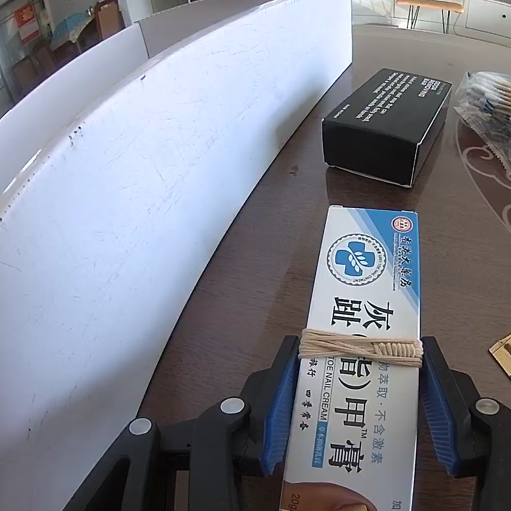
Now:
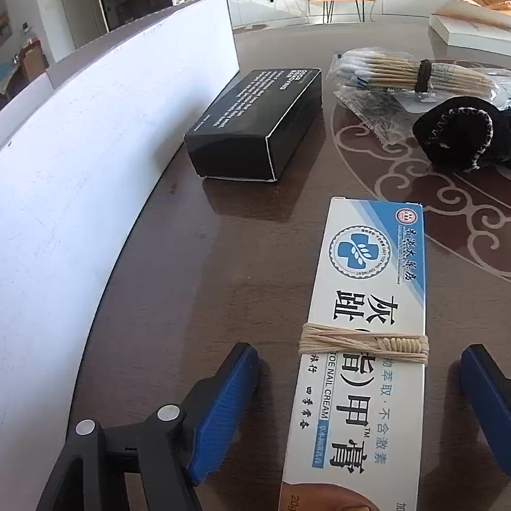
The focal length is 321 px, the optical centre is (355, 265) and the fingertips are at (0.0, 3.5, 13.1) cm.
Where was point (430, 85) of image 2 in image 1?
out of view
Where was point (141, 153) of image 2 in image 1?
[266, 125]
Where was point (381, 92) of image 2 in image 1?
[502, 119]
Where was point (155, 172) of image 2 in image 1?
[274, 148]
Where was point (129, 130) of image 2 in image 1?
[261, 99]
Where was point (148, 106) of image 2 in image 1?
[280, 79]
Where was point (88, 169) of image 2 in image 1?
[220, 129]
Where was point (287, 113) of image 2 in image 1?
[432, 124]
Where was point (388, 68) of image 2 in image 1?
out of view
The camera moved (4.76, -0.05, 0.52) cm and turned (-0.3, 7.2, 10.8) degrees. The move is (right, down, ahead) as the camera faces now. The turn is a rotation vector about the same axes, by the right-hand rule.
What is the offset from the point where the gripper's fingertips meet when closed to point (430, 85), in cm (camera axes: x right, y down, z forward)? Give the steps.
In image 1: out of view, so can't triangulate
Estimated depth ≈ 21.3 cm
Right of the camera ≈ 5.7 cm
Down from the camera ≈ -13.8 cm
From the fingertips = (right, down, depth) - fingertips = (5.7, -13.8, 21.3) - (0.0, 3.5, 13.1) = (5.7, -17.3, 8.2) cm
Between the fingers? no
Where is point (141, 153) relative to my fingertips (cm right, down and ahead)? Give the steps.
In image 1: (266, 125)
Lens distortion: too large to triangulate
Estimated depth ≈ 16.7 cm
Right of the camera ≈ -14.1 cm
Down from the camera ≈ -7.4 cm
From the fingertips = (right, down, depth) - fingertips = (-14.1, -7.4, 16.7) - (0.0, 3.5, 13.1) = (-14.1, -10.9, 3.6) cm
Between the fingers? no
